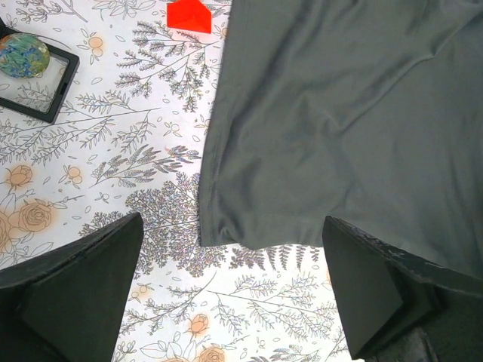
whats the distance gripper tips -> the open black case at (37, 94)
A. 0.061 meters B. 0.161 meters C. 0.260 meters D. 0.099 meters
C
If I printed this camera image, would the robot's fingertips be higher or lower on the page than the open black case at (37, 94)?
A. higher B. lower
B
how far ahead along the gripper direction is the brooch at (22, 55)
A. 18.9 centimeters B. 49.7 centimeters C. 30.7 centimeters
A
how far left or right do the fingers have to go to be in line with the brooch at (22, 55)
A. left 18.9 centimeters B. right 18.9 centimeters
A
